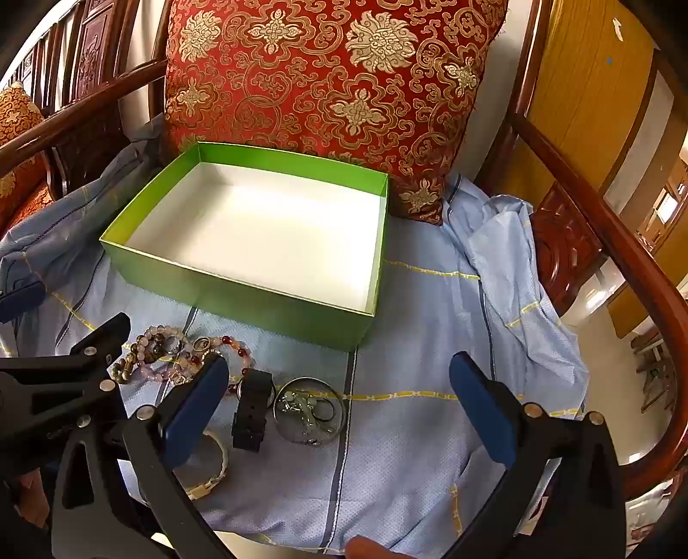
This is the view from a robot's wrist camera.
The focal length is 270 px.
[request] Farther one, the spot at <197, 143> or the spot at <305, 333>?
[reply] the spot at <197, 143>
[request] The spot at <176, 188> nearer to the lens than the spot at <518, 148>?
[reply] yep
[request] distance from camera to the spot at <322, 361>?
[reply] 22.9 centimetres
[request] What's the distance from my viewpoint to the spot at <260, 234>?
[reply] 30.4 centimetres
